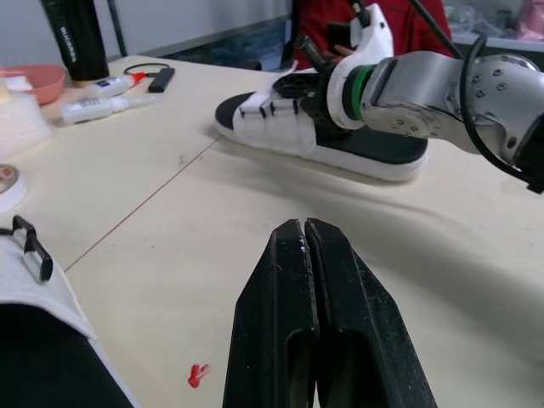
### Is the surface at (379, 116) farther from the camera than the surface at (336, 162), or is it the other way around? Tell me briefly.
I'd go with the surface at (336, 162).

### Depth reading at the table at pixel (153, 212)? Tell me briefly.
Roughly 30.2 cm from the viewpoint.

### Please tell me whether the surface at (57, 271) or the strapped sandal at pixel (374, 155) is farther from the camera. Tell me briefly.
I'd go with the strapped sandal at pixel (374, 155).

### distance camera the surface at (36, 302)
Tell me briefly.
Close to 16.1 cm.

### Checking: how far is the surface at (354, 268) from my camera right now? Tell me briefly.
Roughly 6.9 cm from the viewpoint.

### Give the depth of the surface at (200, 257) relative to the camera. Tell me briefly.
25.7 cm, roughly.

